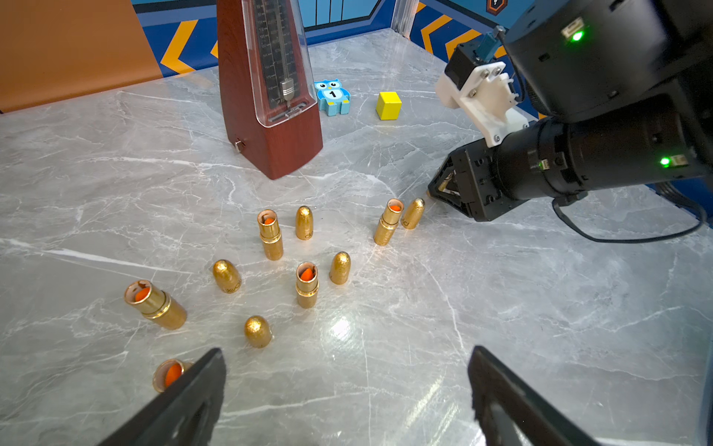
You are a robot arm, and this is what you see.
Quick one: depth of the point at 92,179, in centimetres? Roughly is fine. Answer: 28 cm
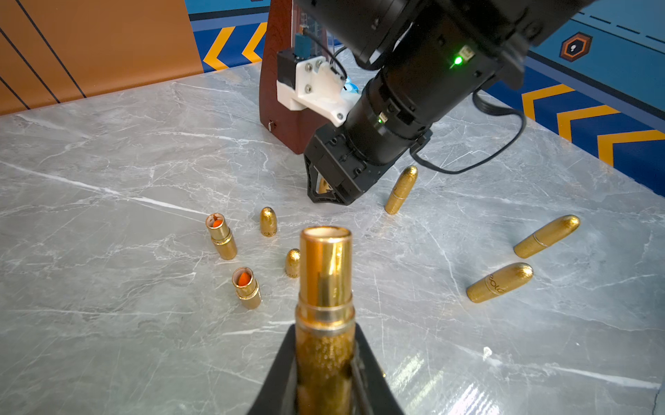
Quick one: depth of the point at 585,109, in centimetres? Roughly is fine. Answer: 49 cm
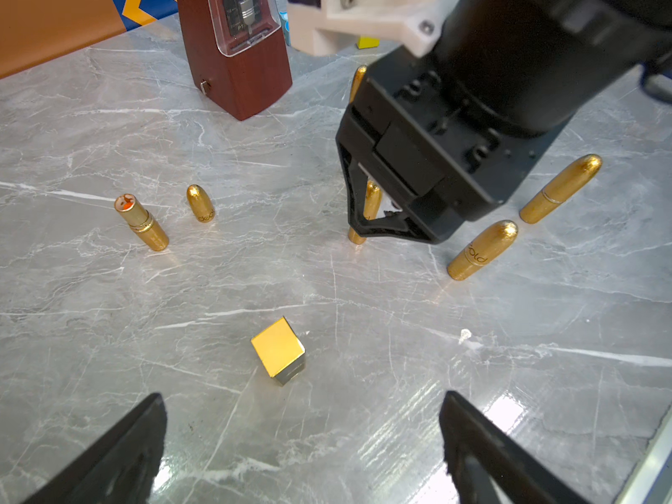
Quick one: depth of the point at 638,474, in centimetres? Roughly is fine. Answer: 22 cm
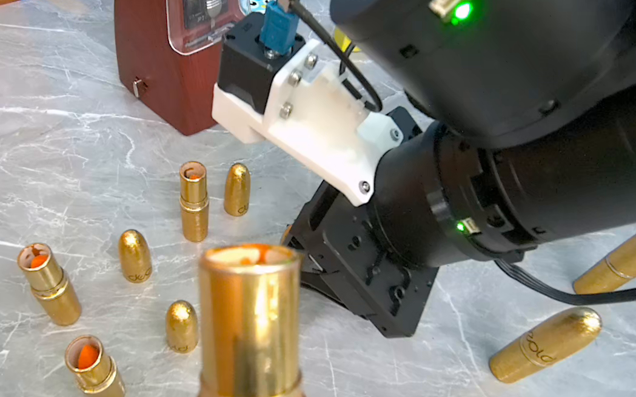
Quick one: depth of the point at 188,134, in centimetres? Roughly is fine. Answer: 34 cm
